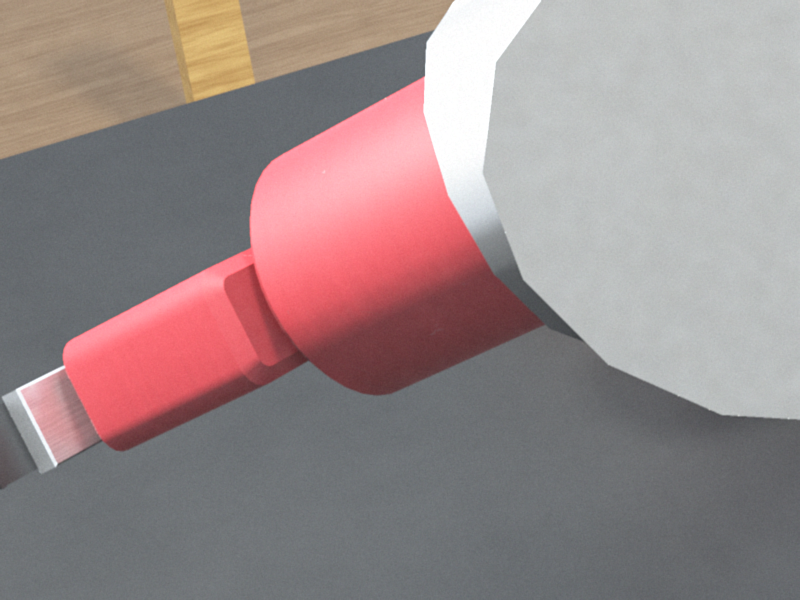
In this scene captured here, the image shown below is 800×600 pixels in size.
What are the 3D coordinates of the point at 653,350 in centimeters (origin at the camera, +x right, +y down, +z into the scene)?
(5.0, 1.0, 46.2)

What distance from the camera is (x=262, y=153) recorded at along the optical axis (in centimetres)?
104.6

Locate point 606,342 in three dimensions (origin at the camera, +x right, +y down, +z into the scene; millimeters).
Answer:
(41, 8, 465)

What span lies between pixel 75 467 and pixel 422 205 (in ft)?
1.259

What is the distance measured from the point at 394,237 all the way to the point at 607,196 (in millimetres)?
75

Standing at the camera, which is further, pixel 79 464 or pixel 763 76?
pixel 79 464

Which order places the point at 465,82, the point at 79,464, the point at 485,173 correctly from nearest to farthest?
the point at 485,173 < the point at 465,82 < the point at 79,464

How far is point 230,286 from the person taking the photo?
526 mm

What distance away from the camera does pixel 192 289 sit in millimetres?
526

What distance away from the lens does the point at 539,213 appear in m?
0.453

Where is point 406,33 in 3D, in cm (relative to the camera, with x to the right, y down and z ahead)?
(0.7, -29.4, 260.6)

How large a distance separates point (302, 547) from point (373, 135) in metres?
0.305

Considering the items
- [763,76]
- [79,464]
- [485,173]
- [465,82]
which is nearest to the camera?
[763,76]

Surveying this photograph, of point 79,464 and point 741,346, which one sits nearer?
point 741,346

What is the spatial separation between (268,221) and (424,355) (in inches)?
1.82

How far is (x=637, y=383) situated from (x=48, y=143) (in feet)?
5.670

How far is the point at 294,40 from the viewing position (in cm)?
263.3

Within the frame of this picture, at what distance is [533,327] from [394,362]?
3.2 cm

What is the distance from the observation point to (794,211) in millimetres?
436

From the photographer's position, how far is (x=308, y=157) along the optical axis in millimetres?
533

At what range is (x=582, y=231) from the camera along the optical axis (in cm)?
45.2

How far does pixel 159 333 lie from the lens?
0.533m
